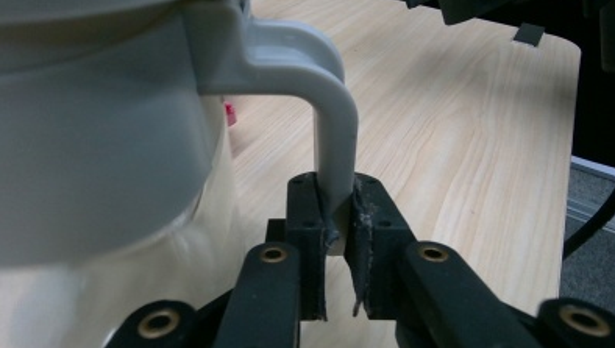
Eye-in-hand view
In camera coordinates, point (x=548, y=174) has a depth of 18.6 cm.
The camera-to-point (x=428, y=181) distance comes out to 17.6 cm.
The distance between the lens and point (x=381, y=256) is 7.1 cm.
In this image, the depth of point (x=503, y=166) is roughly 18.8 cm.
